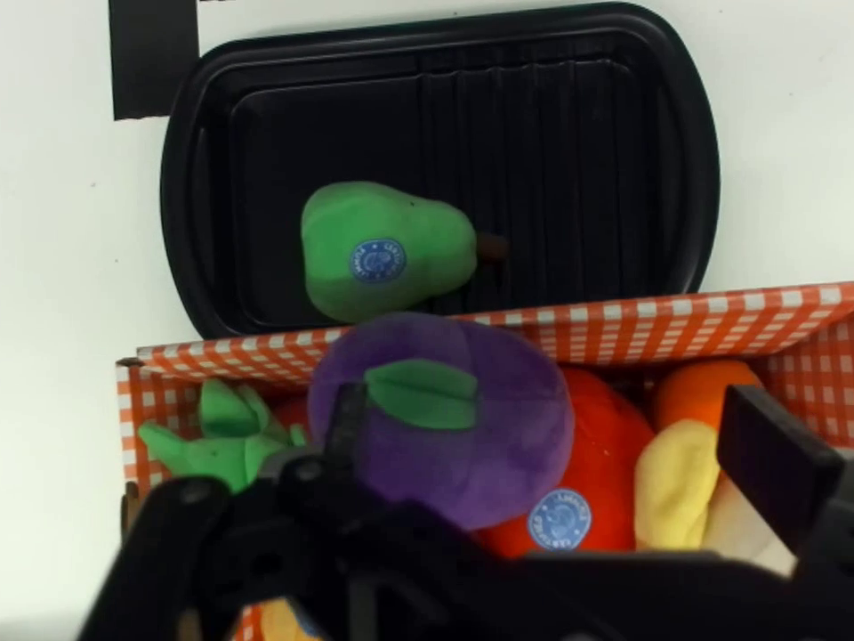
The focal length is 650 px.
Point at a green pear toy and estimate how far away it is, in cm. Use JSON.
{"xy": [422, 250], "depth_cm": 27.6}
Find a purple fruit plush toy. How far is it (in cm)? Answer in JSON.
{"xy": [459, 453], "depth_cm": 16.9}
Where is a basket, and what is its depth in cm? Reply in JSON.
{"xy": [778, 320], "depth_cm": 21.2}
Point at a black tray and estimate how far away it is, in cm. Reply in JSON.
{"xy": [556, 168], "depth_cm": 31.8}
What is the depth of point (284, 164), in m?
0.338
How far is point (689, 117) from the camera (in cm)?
28.5
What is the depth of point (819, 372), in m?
0.229
